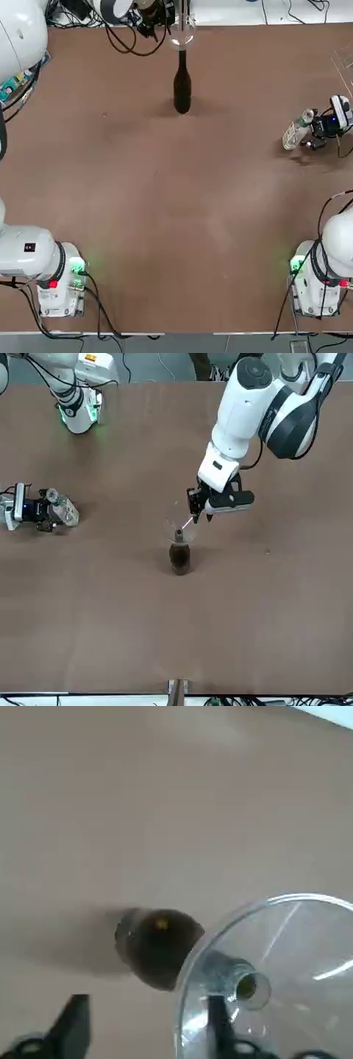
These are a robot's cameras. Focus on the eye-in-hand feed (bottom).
Question: How far into the scene is the dark bottle at (160,945), counting from the camera?
Answer: 0.363 m

Question: How far is the funnel at (301,988) from my fingertips?
Answer: 0.115 m

